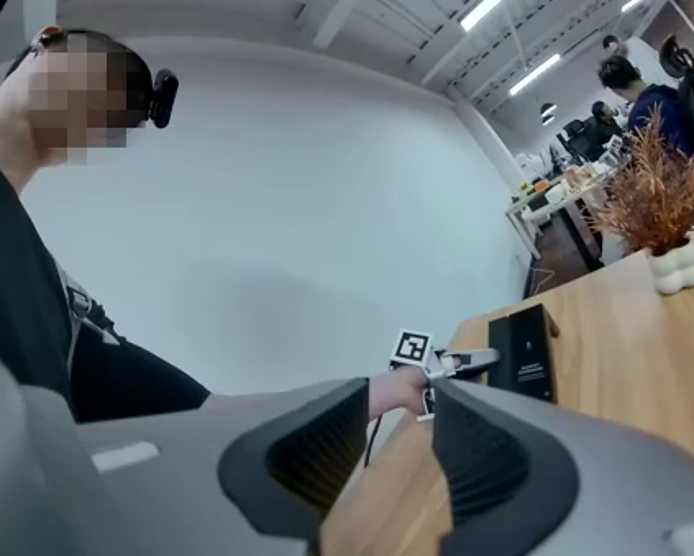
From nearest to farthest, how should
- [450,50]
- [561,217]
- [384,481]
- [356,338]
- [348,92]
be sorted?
[384,481] → [356,338] → [561,217] → [348,92] → [450,50]

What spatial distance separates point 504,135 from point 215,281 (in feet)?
19.686

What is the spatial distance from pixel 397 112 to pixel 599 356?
2434mm

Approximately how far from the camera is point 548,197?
1.227 metres

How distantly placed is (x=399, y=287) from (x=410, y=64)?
122.55 inches

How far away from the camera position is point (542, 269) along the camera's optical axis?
2094mm

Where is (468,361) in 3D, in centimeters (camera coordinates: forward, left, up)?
(37.5, -19.9, -14.6)

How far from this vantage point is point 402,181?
5.096 ft

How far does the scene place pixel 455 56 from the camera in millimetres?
2608

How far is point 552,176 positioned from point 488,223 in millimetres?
1181

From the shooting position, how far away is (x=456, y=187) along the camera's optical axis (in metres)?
2.004

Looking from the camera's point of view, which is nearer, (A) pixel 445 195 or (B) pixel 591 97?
(A) pixel 445 195

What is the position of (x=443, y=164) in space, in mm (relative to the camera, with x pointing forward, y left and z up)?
(2059, -884, 1074)

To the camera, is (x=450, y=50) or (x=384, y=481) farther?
(x=450, y=50)

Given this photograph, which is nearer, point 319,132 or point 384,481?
point 384,481

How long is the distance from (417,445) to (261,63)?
202.5 cm

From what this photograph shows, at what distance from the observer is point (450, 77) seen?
123.40 inches

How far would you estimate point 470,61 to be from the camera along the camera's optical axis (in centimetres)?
284.5

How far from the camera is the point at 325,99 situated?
58.31 inches

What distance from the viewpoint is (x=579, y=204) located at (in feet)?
4.769

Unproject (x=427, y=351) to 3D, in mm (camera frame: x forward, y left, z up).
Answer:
(387, -129, -124)

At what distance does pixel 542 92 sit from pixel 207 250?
6219 mm

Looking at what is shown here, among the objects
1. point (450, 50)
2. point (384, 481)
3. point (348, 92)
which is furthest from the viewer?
point (450, 50)
